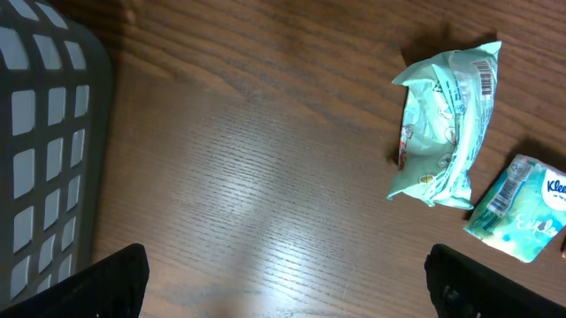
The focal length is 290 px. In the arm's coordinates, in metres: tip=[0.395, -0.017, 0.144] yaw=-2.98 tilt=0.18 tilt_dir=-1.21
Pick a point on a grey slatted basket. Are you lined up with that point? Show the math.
Grey slatted basket: at (56, 67)
Spot straight below the gripper: (291, 149)
Error right in the picture ≈ -0.131 m
Error up in the picture ≈ 0.064 m
Picture right, in the arm's axes = (cos(yaw), sin(yaw)) = (cos(-2.98), sin(-2.98)) = (-0.987, -0.161)
Picture up, in the arm's axes = (-sin(yaw), cos(yaw)) = (0.161, -0.987)
Move = error right × picture right + error up × picture up = -0.131 × (-0.987, -0.161) + 0.064 × (0.161, -0.987) = (0.140, -0.042) m
New position = tip + move = (0.395, -0.017) + (0.140, -0.042) = (0.535, -0.059) m
Distance to move = √(0.140² + (-0.042)²) = 0.146 m
Lined up (within 0.02 m)? 0.146 ≥ 0.02, so no
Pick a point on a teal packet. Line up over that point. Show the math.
Teal packet: at (451, 80)
Spot straight below the gripper: (291, 149)
Error right in the picture ≈ 0.102 m
Error up in the picture ≈ 0.058 m
Picture right, in the arm's axes = (cos(yaw), sin(yaw)) = (cos(-2.98), sin(-2.98)) = (-0.987, -0.161)
Picture up, in the arm's axes = (-sin(yaw), cos(yaw)) = (0.161, -0.987)
Move = error right × picture right + error up × picture up = 0.102 × (-0.987, -0.161) + 0.058 × (0.161, -0.987) = (-0.091, -0.074) m
New position = tip + move = (0.395, -0.017) + (-0.091, -0.074) = (0.304, -0.091) m
Distance to move = √((-0.091)² + (-0.074)²) = 0.117 m
Lined up to begin with (within 0.02 m)? 0.117 ≥ 0.02, so no
